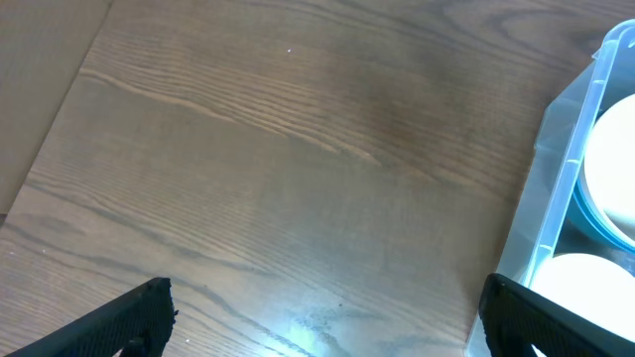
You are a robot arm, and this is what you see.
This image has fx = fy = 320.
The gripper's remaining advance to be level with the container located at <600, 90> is 21.3 cm.
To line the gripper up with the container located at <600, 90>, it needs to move 24.5 cm to the right.
